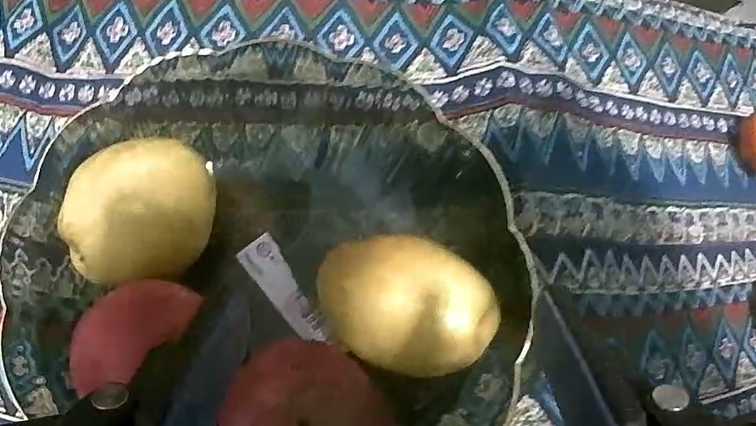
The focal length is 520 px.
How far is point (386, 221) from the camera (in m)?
0.263
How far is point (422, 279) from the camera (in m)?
0.200
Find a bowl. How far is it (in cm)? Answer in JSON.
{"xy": [322, 149], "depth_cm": 28.0}
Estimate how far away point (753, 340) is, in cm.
26.8
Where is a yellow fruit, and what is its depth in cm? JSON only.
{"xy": [402, 303], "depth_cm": 19.5}
